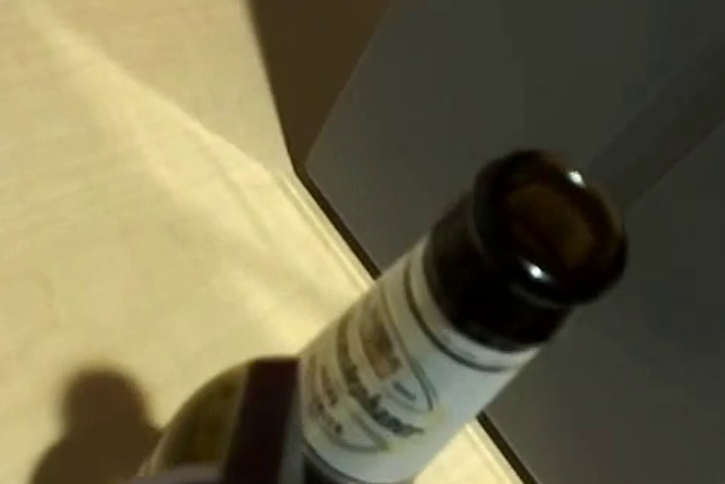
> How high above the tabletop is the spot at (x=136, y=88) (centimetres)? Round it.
~0 cm
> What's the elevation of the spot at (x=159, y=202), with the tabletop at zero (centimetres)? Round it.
~0 cm
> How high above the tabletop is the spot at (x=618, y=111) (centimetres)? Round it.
~15 cm
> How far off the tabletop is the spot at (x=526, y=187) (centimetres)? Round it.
~23 cm
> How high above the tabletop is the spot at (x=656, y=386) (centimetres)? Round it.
~9 cm
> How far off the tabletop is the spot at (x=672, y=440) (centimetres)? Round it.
~8 cm
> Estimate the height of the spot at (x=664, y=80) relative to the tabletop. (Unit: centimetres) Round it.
~17 cm
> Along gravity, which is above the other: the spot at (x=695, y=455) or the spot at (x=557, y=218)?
the spot at (x=557, y=218)
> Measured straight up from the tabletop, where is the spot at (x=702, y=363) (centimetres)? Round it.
~11 cm
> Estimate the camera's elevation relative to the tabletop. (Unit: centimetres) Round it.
~34 cm
